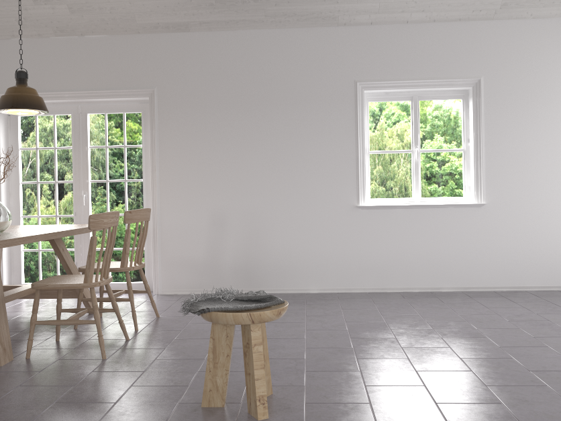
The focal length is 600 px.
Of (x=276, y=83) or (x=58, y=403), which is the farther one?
(x=276, y=83)

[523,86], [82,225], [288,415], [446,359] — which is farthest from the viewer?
[523,86]

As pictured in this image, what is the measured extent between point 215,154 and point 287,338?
2461 mm

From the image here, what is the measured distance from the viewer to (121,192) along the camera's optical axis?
20.4 ft

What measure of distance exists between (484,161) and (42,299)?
454 cm

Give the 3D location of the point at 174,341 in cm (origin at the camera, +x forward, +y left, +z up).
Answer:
(407, 72, -89)

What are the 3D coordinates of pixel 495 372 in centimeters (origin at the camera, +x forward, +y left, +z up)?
(327, -117, -88)

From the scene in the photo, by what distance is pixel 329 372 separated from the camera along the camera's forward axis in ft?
10.9

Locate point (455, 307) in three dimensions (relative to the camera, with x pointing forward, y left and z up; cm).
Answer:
(510, -149, -82)

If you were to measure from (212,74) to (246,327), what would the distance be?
12.4ft

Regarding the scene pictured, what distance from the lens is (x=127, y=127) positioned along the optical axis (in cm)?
621

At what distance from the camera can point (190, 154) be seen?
597 cm

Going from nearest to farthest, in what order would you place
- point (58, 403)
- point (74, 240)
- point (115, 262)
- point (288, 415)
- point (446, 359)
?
point (288, 415)
point (58, 403)
point (446, 359)
point (115, 262)
point (74, 240)

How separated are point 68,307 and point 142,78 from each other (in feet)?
7.73

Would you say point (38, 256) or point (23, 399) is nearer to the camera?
point (23, 399)

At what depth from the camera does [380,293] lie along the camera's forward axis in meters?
5.83

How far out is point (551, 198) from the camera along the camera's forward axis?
5.83m

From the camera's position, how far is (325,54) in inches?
232

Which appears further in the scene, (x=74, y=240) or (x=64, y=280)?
(x=74, y=240)

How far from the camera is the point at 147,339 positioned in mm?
4140

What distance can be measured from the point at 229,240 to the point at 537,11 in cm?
372

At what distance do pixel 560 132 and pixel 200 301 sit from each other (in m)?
4.47

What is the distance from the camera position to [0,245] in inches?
139
